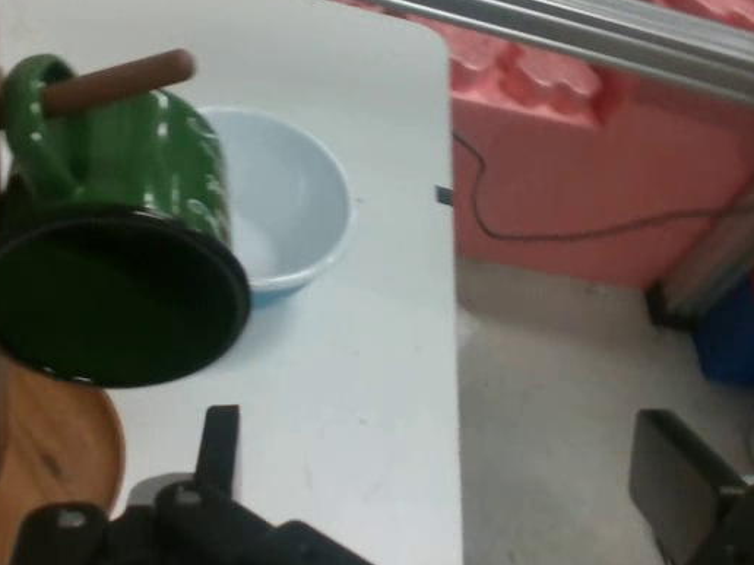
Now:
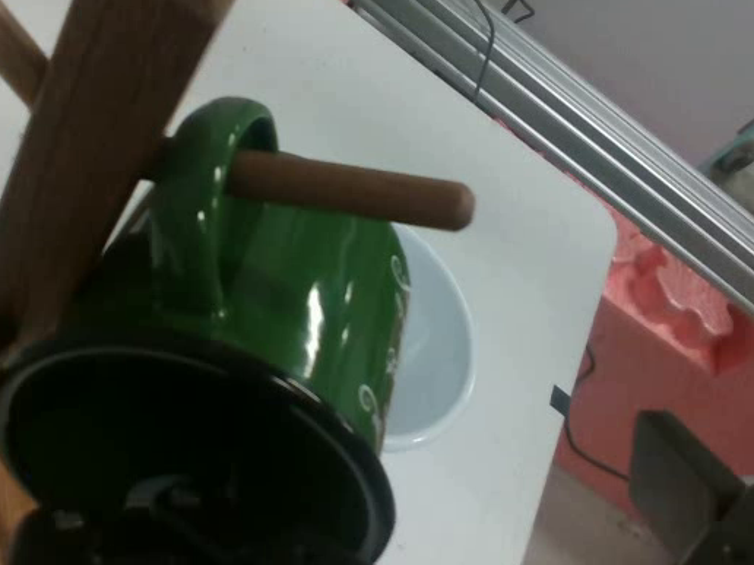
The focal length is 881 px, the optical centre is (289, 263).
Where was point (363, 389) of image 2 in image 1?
[191, 201]
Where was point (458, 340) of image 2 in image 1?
[330, 180]
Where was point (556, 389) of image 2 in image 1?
[437, 188]
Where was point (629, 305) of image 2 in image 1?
[507, 102]
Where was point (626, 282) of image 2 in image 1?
[497, 83]
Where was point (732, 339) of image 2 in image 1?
[604, 92]
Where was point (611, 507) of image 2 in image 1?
[573, 278]
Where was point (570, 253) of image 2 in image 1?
[412, 77]
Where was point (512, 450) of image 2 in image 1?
[417, 248]
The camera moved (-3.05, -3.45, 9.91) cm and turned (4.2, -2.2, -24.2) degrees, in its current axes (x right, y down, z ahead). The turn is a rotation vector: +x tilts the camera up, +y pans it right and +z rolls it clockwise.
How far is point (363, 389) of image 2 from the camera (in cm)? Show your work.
Same point in image 1: (191, 201)
Lens distortion: small
Corrected for the turn = (191, 201) rotated by (-4.2, 2.2, 24.2) degrees = (245, 236)
Disparity in y = 236 − 389 = -153 px
Pixels from centre = 236 − 263 = -27 px
Depth = (focal length × move down − pixels from centre × move ahead) / disparity = (881 × (-3.45) − (-27) × 9.91) / (-153) = (-3039.45 − (-267.57)) / (-153) = -2771.88 / (-153) = 18.1 cm
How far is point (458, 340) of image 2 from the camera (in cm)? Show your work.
Same point in image 1: (330, 180)
Lens distortion: small
Corrected for the turn = (330, 180) rotated by (-4.2, 2.2, 24.2) degrees = (380, 274)
Disparity in x = 380 − 458 = -78 px
Pixels from centre = 380 − 289 = 91 px
Depth = (focal length × move right − pixels from centre × move ahead) / disparity = (881 × (-3.05) − 91 × 9.91) / (-78) = (-2687.05 − 901.81) / (-78) = -3588.86 / (-78) = 46.0 cm
